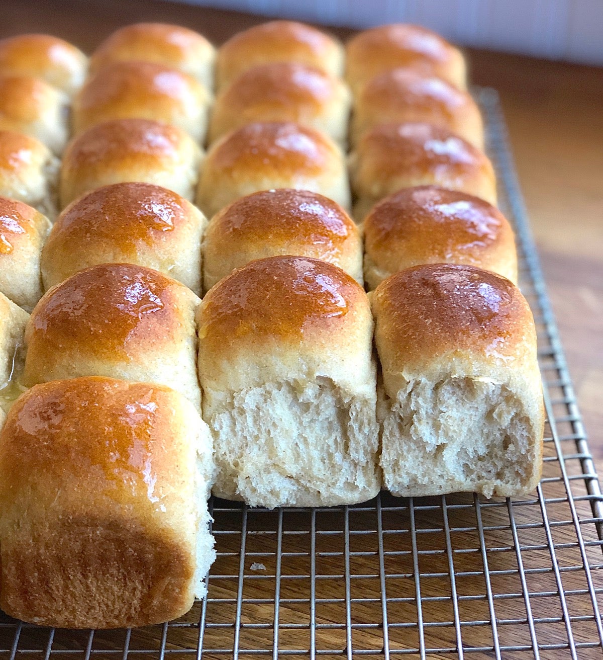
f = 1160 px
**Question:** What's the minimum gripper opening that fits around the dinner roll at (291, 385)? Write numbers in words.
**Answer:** five centimetres

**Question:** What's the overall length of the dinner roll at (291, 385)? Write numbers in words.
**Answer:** seven centimetres

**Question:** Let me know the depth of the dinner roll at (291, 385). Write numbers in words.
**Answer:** thirty-three centimetres

